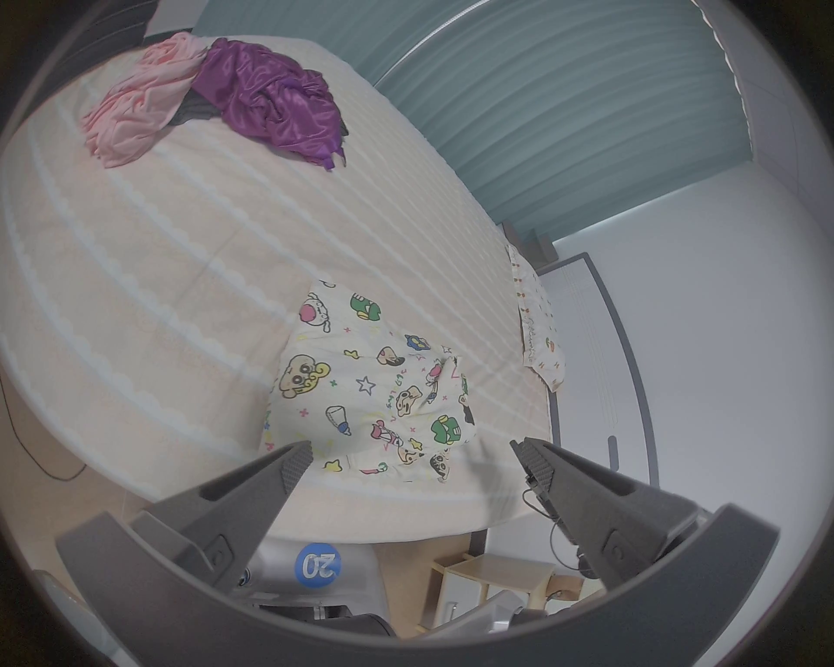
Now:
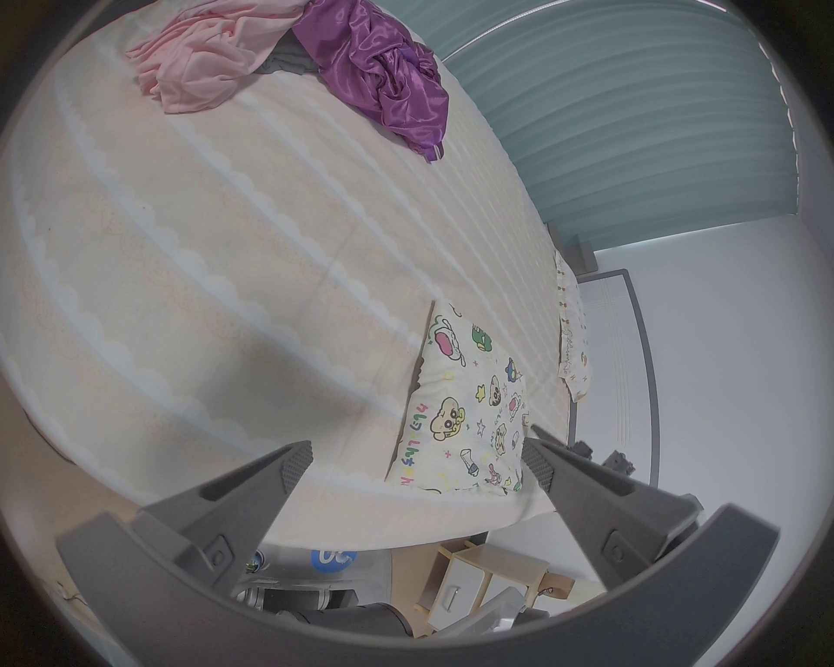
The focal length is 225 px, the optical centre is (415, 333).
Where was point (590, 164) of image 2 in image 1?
[532, 157]
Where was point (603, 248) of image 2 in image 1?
[561, 237]
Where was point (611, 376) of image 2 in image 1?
[587, 359]
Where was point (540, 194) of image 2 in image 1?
[489, 196]
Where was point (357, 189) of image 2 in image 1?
[243, 201]
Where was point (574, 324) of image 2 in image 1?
[534, 312]
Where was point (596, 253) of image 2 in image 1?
[554, 243]
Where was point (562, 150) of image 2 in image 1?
[501, 148]
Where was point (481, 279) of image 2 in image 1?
[390, 267]
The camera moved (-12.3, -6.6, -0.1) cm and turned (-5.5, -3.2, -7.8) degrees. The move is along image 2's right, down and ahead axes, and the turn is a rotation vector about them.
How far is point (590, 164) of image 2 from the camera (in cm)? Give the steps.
Match in image 1: (532, 157)
Lens distortion: too large to triangulate
Depth ≈ 94.5 cm
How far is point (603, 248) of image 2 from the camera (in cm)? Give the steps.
Match in image 1: (561, 237)
Lens distortion: too large to triangulate
Depth ≈ 136.6 cm
